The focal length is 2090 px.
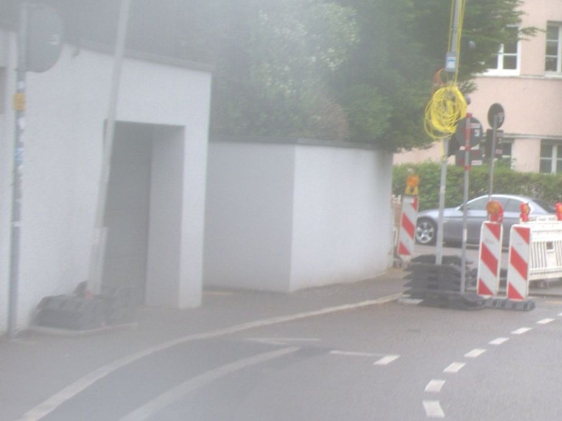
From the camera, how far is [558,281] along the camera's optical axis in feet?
107

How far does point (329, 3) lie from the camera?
29909mm

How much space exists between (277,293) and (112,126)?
22.4 feet

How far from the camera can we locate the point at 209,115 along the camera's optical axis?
24073 millimetres

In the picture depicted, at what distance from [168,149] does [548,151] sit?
106 feet

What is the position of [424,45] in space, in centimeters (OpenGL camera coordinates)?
(221, 253, -3220)

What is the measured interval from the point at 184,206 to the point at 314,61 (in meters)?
5.35

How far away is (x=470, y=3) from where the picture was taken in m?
32.2

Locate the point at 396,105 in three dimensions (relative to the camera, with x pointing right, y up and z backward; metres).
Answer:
(1.72, 1.55, -31.03)

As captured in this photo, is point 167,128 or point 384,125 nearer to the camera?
point 167,128

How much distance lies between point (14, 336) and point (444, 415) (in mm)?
5380

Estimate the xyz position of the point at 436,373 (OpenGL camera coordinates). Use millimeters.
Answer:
(1330, -1391, -17805)

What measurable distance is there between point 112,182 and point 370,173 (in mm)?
10408

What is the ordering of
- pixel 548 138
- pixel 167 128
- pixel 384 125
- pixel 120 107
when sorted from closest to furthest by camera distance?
pixel 120 107 → pixel 167 128 → pixel 384 125 → pixel 548 138

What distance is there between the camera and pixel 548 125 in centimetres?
5517

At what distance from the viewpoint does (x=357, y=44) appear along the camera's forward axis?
95.8 ft

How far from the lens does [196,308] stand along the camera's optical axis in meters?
24.0

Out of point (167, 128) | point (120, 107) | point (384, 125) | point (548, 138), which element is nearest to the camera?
point (120, 107)

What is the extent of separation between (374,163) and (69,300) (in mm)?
12425

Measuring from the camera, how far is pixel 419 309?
26.8m

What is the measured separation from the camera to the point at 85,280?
20605mm
